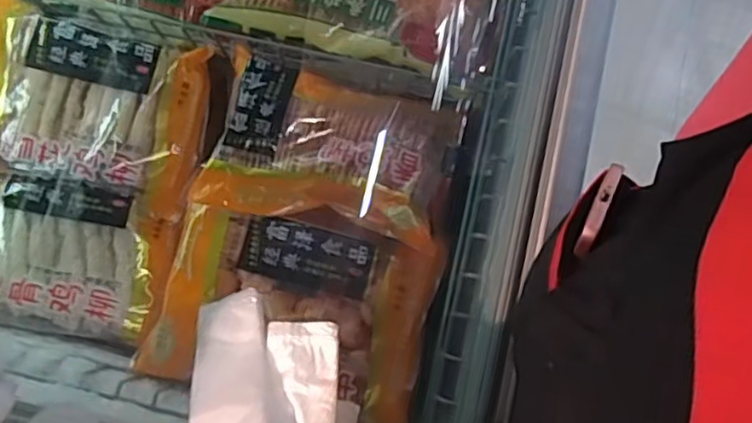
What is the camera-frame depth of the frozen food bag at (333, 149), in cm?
81.8
